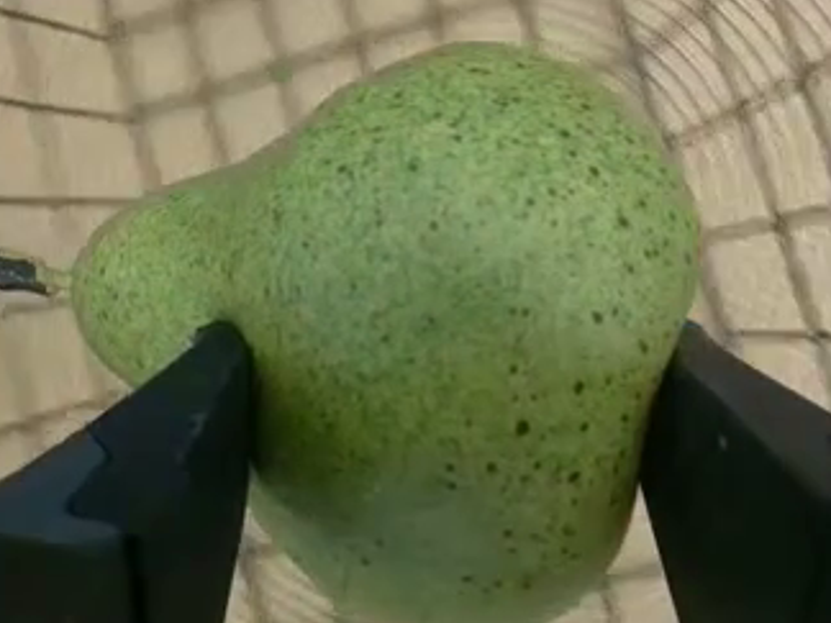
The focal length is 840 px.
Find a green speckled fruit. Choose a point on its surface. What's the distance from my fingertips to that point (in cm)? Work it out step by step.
Where the fingertips would meet: pixel (418, 361), depth ≈ 10.9 cm
Green speckled fruit: pixel (439, 252), depth ≈ 8.6 cm
Ahead = object depth - fingertip depth = 8.6 - 10.9 = -2.3 cm
Right of the fingertips ≈ 0.0 cm
Down from the fingertips ≈ -1.5 cm
Total distance = √(ahead² + right² + down²) = √((-2.3)² + 0.0² + (-1.5)²) = 2.7 cm
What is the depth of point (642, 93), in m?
0.244
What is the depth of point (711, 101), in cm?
24.0
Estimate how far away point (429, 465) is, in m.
0.089
